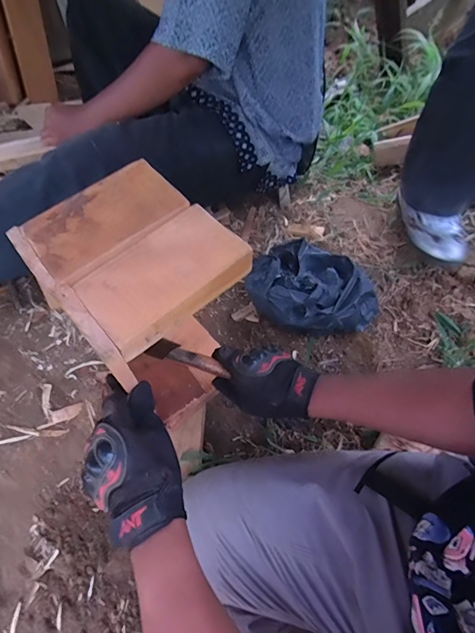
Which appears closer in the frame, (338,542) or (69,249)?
(69,249)

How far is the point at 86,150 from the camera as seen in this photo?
670 millimetres

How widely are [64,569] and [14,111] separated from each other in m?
1.560

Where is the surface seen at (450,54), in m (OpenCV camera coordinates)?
(0.356, -0.439, 0.646)

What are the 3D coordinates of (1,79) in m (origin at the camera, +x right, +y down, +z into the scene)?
(-0.916, -0.918, 1.500)

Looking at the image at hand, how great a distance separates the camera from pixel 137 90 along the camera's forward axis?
0.691 metres

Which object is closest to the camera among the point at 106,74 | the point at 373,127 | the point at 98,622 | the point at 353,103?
the point at 98,622

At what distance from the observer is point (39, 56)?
1.514m

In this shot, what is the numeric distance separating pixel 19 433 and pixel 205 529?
0.417 m

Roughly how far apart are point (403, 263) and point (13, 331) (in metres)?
0.850

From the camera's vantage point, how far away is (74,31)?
2.857ft

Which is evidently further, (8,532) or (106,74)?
(106,74)

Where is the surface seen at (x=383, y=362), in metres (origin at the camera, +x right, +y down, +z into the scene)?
(0.294, 0.093, 0.778)

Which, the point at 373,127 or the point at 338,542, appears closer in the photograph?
the point at 338,542

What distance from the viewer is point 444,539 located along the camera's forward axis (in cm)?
37.1

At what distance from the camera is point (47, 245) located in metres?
0.395

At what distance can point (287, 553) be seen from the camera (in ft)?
1.571

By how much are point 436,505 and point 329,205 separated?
0.785 meters

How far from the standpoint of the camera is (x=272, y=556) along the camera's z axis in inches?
19.07

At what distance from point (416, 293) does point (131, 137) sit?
2.080 feet

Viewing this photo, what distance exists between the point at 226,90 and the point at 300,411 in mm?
667

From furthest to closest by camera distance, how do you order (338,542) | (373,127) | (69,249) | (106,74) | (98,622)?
(373,127) → (106,74) → (98,622) → (338,542) → (69,249)

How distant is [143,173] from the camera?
1.445 feet
